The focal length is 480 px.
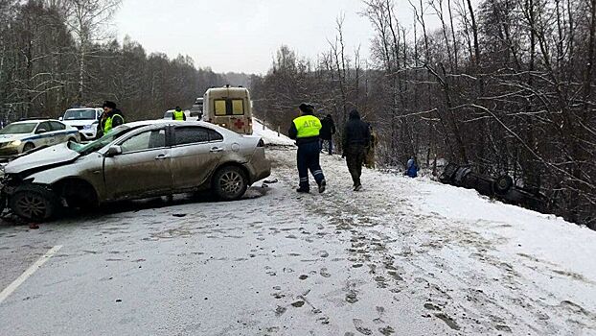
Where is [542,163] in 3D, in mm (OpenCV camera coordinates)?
(8579, -151, 16750)

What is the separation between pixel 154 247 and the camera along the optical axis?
6.00 meters

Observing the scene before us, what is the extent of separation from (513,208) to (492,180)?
23.6 ft

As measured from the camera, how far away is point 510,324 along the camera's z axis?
11.9 ft

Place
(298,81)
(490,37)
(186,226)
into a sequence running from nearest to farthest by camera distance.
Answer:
(186,226)
(490,37)
(298,81)

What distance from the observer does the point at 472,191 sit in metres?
9.86

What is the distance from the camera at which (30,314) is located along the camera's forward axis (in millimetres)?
4004

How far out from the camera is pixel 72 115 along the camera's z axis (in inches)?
965

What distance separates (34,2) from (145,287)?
49.4m

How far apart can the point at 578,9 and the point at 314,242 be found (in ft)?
62.7

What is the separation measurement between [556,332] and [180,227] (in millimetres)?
5116

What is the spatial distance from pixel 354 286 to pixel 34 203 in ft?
18.6

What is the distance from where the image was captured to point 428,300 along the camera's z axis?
4.10m

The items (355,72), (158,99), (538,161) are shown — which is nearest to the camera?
(538,161)

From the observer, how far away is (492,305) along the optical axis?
3959 millimetres

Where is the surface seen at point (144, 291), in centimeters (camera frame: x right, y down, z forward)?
(-144, 115, 448)

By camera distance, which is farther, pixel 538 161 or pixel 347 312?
pixel 538 161

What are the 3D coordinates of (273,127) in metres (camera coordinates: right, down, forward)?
(-3.00, -4.99, 58.59)

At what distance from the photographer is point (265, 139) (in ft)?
101

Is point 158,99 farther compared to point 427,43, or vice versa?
point 158,99

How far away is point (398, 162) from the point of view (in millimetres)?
36656

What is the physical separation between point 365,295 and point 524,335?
130cm

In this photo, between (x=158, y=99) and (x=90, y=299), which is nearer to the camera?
(x=90, y=299)
